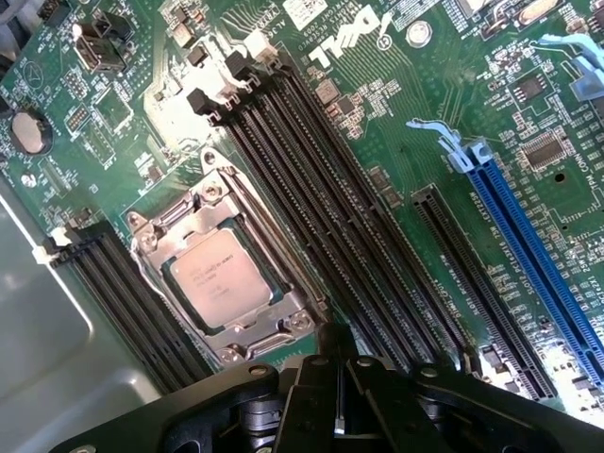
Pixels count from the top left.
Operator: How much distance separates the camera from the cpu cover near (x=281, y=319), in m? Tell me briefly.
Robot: 0.165 metres from the camera.
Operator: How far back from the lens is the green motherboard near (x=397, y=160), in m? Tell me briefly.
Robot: Close to 0.136 metres.
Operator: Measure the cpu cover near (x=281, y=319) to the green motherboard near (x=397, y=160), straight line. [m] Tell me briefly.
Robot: approx 0.084 metres
